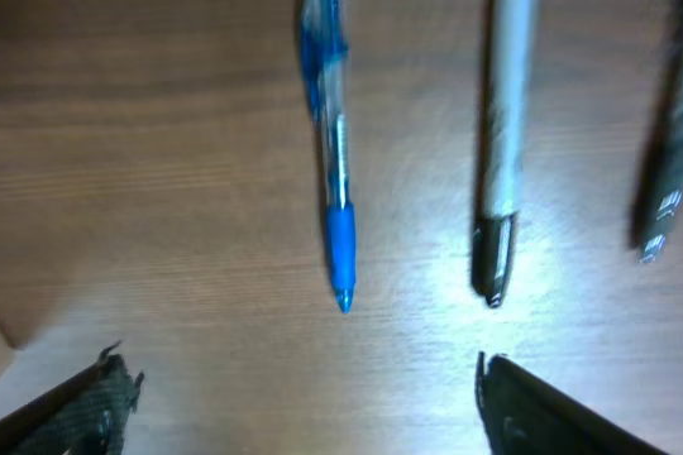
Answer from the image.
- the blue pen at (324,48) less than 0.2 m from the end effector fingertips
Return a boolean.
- true
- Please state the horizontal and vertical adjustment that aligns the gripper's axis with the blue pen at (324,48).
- right 0.005 m / up 0.068 m
